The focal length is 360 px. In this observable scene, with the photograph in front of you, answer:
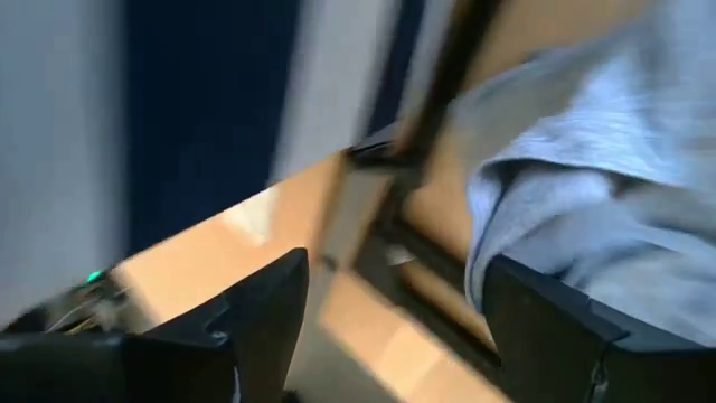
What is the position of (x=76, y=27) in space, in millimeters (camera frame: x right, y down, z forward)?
(-60, -38, 76)

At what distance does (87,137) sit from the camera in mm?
87

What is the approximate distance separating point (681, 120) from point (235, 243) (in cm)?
46.4

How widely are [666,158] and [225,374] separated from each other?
0.782 ft

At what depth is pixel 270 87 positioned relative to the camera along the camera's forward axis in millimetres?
128

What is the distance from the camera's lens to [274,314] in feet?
0.22

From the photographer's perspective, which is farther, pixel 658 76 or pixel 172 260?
pixel 172 260

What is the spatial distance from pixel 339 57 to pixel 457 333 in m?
0.27

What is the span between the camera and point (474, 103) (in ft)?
0.87

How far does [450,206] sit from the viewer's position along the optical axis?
0.31m

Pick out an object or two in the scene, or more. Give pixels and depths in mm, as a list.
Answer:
- cloth [582,178]: 194 mm

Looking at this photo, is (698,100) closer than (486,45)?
Yes

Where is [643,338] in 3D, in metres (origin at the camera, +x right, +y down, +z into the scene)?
(0.046, 0.022, 0.058)

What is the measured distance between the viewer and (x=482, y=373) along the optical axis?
1.040ft

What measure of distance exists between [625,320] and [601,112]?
170mm

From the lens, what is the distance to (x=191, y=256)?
22.90 inches

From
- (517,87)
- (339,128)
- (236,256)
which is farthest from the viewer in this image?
(236,256)

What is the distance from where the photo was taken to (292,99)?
0.463 feet
